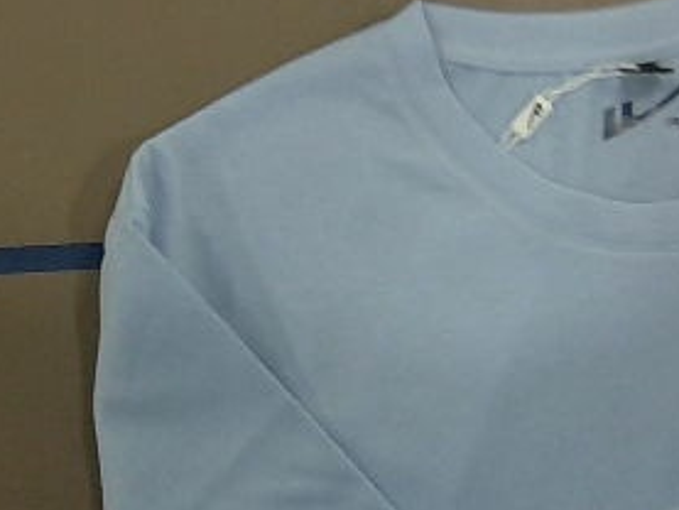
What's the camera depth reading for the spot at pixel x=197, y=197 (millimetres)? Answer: Approximately 378 millimeters.
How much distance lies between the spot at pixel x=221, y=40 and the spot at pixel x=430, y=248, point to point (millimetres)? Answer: It's about 103 millimeters.
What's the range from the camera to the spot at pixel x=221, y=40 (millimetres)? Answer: Looks like 395 millimeters.
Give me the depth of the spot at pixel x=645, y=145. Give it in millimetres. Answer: Roughly 400 millimeters from the viewpoint.
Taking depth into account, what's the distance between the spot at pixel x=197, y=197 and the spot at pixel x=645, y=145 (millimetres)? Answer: I get 154 millimeters.
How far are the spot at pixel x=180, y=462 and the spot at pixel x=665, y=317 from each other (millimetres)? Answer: Best guess: 164 millimeters.
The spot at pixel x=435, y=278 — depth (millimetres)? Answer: About 378 millimeters.
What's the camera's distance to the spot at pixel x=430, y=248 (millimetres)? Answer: It's 380 millimeters away.
